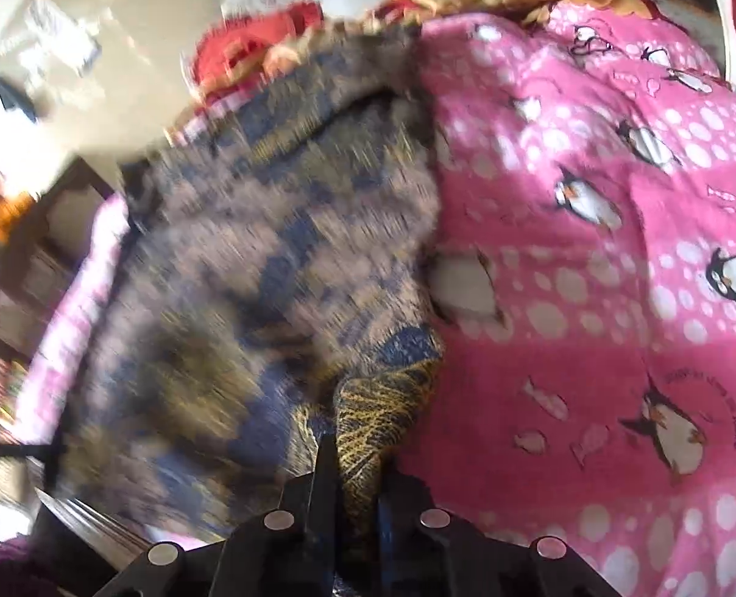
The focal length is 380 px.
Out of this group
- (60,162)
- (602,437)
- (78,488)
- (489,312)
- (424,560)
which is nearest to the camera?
(424,560)

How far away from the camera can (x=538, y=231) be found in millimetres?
197

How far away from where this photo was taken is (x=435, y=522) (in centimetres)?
7.0

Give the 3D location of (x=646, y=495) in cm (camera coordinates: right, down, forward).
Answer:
(11.5, 7.3, 10.4)

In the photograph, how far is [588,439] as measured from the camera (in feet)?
0.411

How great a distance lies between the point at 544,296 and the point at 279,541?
0.518ft

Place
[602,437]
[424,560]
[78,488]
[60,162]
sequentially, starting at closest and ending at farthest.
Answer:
[424,560], [602,437], [78,488], [60,162]

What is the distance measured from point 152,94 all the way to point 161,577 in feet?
5.803

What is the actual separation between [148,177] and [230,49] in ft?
0.899

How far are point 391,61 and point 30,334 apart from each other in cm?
241.2

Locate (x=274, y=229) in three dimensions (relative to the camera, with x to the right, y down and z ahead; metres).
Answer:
(-0.072, -0.056, 0.285)

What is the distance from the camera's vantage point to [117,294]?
15.14 inches

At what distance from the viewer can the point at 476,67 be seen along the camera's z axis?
0.313 meters

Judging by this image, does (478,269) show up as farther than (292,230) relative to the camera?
No

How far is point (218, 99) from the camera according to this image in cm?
52.8

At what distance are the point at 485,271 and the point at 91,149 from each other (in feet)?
6.627

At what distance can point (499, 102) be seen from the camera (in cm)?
28.9

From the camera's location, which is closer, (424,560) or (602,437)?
(424,560)

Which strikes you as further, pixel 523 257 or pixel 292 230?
pixel 292 230

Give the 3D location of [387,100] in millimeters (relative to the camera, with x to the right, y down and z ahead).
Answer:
(19, -174, 293)

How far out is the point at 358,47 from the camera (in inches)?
11.83

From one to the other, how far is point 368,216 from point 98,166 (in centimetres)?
196.1

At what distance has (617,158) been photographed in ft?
0.673
